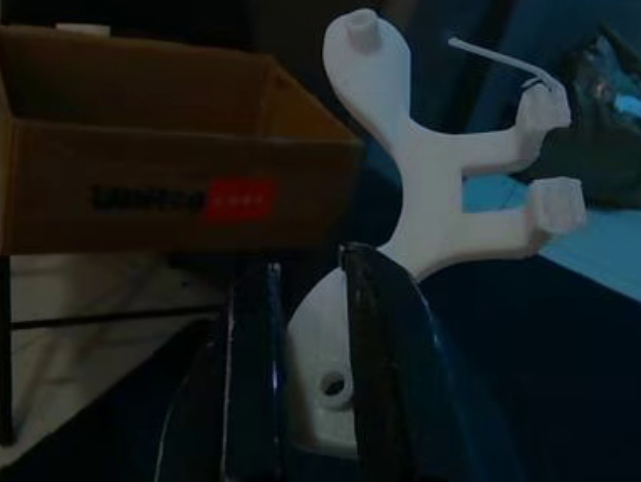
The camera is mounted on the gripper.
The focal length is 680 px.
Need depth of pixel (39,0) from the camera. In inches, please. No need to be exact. 38 in
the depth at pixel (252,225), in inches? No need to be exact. 35 in
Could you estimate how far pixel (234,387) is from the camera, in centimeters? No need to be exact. 8 cm
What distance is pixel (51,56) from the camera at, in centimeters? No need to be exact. 92 cm
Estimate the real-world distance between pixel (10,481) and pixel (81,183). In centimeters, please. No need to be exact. 49 cm
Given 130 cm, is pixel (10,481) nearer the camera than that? Yes
